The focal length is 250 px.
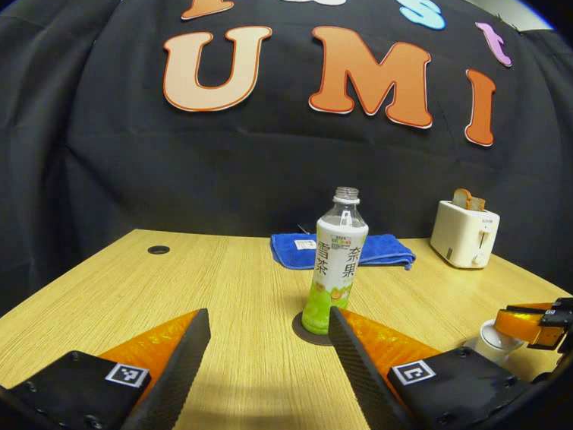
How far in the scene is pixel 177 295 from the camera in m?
0.16

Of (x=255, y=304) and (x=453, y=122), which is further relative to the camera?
(x=453, y=122)

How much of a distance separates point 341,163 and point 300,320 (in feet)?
0.69

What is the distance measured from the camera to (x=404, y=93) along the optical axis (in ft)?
0.83

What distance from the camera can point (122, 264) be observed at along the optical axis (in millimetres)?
187

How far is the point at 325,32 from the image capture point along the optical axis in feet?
0.73

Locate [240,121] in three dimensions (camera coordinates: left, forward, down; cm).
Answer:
(5.2, 26.1, -12.3)

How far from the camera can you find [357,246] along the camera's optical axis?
114mm

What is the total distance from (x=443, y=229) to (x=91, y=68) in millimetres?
578

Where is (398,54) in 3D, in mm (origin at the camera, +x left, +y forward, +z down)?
(-158, 233, -241)

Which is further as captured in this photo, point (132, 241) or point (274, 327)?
point (132, 241)

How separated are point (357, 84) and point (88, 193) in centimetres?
41.4

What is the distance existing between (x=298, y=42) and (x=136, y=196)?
1.027 ft

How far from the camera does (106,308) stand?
122mm

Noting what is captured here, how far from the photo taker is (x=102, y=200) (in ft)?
0.92

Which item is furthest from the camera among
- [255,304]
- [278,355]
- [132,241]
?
[132,241]

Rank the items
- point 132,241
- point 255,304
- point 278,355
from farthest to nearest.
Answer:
point 132,241 → point 255,304 → point 278,355

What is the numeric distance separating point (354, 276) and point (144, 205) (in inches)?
11.22

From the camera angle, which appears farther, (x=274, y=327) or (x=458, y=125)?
(x=458, y=125)

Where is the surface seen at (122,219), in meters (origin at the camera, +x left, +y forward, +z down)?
(0.234, 0.292, 0.010)

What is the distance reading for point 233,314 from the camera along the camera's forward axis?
0.485ft

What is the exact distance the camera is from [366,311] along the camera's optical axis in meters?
0.16

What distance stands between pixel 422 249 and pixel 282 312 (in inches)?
9.14
